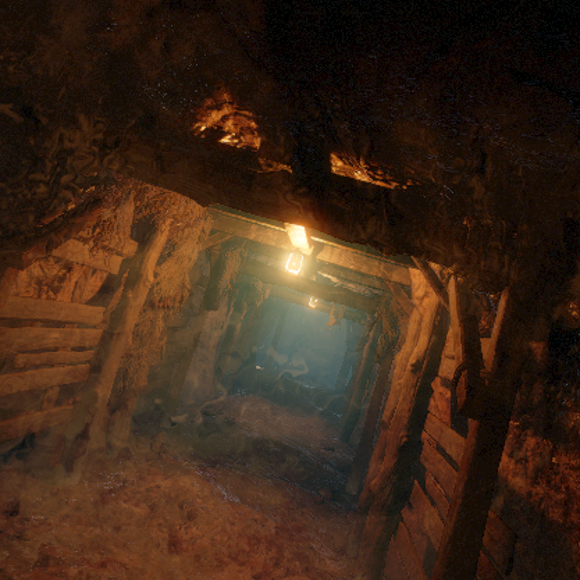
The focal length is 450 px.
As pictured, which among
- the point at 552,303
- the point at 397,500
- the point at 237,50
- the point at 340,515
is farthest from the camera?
the point at 340,515

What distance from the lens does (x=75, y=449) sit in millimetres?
6183

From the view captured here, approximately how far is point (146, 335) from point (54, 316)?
2361 mm

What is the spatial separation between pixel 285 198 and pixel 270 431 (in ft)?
31.0

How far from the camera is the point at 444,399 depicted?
636cm

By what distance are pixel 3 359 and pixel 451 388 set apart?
546 cm

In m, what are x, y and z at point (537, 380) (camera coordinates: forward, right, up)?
(3.80, 2.09, -0.74)

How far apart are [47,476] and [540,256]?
659cm

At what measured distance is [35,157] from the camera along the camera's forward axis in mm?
3870

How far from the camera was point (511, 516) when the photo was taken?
394 cm

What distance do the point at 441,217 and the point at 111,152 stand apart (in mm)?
2602

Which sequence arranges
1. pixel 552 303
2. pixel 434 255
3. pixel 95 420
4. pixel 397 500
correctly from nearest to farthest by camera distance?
pixel 434 255, pixel 552 303, pixel 397 500, pixel 95 420

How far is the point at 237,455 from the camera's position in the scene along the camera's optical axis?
957cm

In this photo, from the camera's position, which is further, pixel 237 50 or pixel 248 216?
pixel 248 216

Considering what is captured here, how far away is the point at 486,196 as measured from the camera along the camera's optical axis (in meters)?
3.53

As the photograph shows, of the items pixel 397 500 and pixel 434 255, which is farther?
pixel 397 500

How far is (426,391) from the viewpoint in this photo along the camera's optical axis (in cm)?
583

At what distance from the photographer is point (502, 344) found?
10.8 feet

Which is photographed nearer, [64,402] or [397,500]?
[397,500]

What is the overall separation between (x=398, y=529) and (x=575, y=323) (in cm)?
355

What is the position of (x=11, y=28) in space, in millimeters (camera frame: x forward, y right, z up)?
(3210, -2084, 1969)

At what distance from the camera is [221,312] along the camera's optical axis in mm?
13338

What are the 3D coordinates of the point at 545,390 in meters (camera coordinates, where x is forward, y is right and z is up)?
(3.72, 2.11, -0.81)
